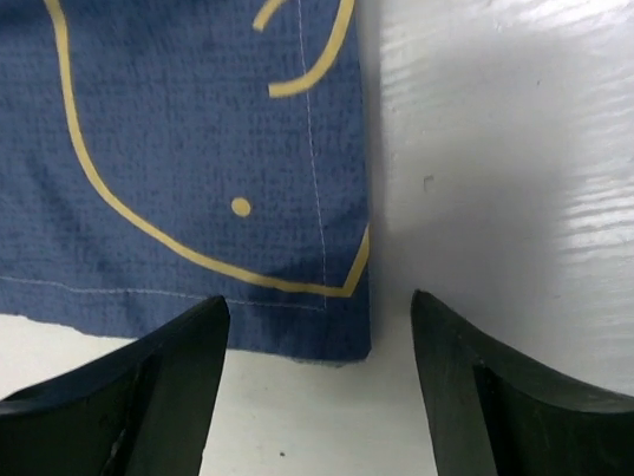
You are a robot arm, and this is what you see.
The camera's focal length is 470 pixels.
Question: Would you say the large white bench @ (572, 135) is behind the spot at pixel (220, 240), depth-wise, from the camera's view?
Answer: No.

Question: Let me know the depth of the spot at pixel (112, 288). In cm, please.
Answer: Around 18.1cm.

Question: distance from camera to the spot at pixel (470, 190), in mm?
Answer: Around 131mm.

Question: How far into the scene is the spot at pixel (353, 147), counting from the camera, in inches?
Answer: Around 5.2in.

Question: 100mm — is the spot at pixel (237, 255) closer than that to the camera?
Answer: No.

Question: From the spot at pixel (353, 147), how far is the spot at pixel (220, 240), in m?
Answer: Around 0.058m.

